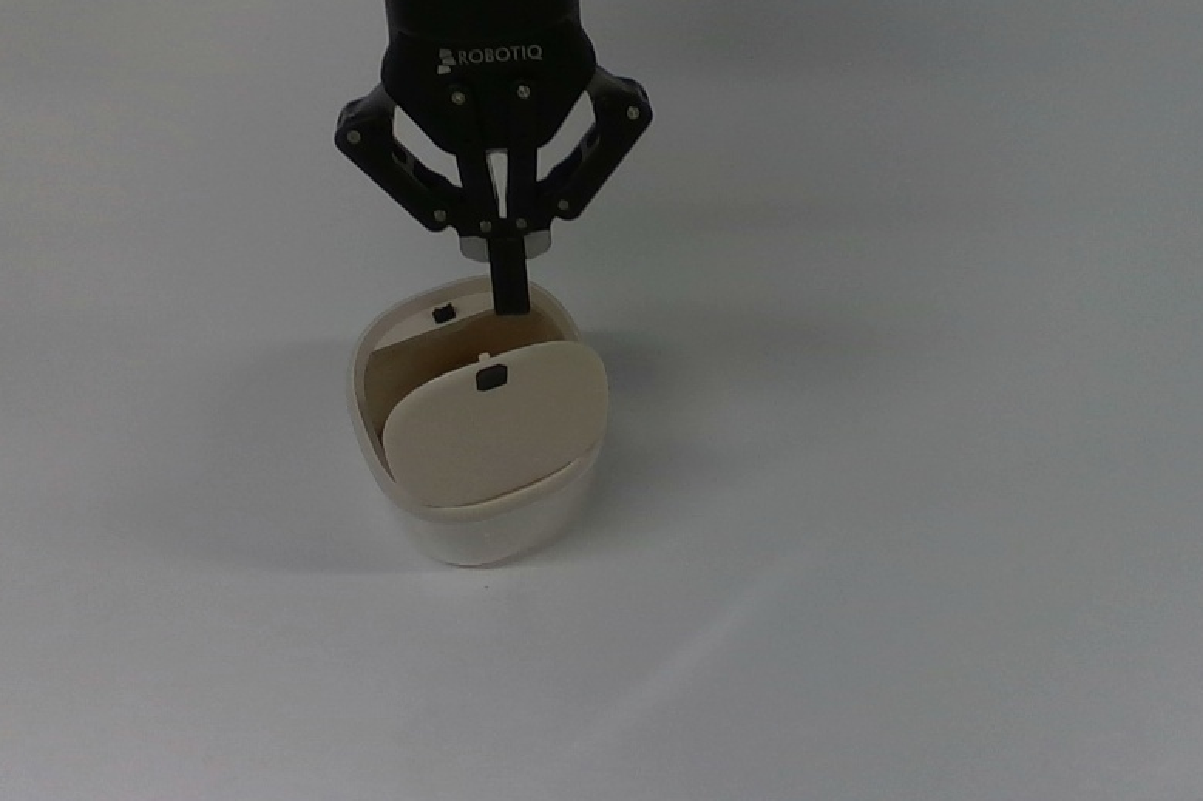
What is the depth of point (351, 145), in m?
0.539
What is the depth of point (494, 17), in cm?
49.5
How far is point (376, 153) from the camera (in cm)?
54.1
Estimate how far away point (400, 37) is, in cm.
52.3
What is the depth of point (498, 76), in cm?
53.2
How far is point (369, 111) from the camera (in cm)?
54.1
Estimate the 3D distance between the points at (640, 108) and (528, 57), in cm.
4.8
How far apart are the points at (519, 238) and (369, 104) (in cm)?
8.1
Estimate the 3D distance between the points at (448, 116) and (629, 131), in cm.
7.2
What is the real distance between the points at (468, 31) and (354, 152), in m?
0.077
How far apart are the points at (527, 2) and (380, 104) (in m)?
0.080
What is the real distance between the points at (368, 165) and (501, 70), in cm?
6.5
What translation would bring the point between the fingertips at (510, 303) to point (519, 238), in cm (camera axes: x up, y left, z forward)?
2.7, -0.5, -2.6
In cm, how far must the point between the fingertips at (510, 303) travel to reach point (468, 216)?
5.1
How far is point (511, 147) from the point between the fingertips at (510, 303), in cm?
8.0
